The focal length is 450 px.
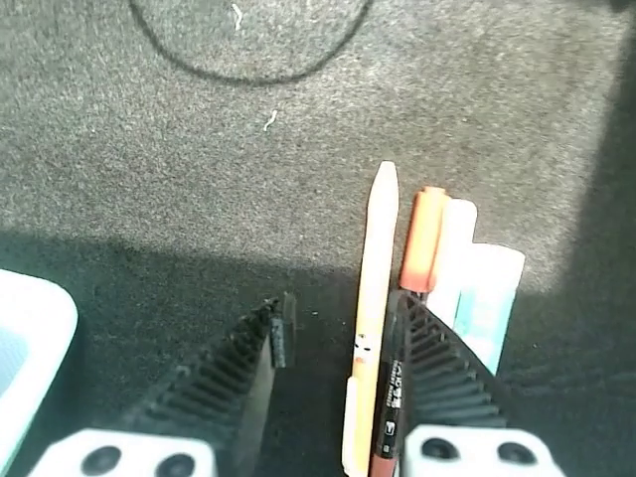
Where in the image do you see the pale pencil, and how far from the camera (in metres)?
(373, 249), 0.178 metres

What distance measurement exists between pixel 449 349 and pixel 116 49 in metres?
0.16

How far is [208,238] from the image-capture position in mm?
190

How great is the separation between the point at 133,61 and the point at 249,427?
14.8 cm

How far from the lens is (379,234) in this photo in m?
0.18

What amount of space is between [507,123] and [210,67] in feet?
0.39

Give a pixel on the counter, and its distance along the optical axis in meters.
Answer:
(200,119), 0.182 meters

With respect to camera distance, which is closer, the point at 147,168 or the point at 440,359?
the point at 440,359

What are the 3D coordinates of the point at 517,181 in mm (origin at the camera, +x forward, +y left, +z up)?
(181, -82, 20)

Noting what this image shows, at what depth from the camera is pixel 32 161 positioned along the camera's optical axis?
18.5 cm

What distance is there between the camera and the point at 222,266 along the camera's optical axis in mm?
191

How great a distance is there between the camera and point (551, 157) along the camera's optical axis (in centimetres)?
18.0

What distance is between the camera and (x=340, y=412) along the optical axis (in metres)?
0.20

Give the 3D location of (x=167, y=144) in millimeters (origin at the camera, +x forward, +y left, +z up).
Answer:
(184, 59, 35)

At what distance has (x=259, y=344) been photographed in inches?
4.45

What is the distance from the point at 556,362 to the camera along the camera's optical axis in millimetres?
191

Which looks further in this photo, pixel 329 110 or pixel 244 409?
pixel 329 110

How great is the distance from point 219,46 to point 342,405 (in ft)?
0.52
